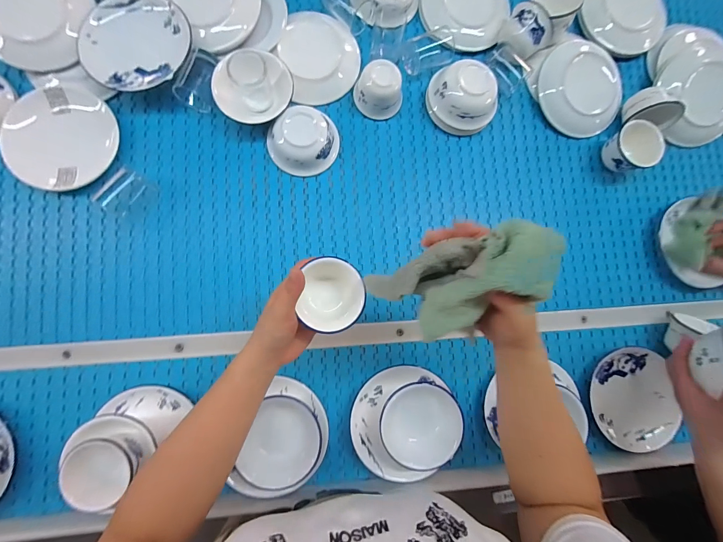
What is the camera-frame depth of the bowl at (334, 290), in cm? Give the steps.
Opposite edges: (330, 256), (330, 334)
Actual span across the view ≈ 8.5 cm
Span in the image = 334 - 256 = 78 px
Focal length ≈ 320 px
Distance from the camera = focal length * actual span / span in the image = 320 * 8.5 / 78 = 34.9 cm
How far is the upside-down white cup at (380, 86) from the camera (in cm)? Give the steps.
Opposite edges: (377, 59), (377, 120)
Actual span across the view ≈ 9.4 cm
Span in the image = 120 - 59 = 61 px
Distance from the camera = focal length * actual span / span in the image = 320 * 9.4 / 61 = 49.3 cm
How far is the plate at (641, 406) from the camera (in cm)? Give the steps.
Opposite edges: (635, 346), (635, 453)
Actual span across the view ≈ 16.4 cm
Span in the image = 453 - 346 = 107 px
Distance from the camera = focal length * actual span / span in the image = 320 * 16.4 / 107 = 49.0 cm
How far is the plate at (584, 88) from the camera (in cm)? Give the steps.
Opposite edges: (579, 38), (579, 138)
Actual span across the view ≈ 16.8 cm
Span in the image = 138 - 38 = 100 px
Distance from the camera = focal length * actual span / span in the image = 320 * 16.8 / 100 = 53.8 cm
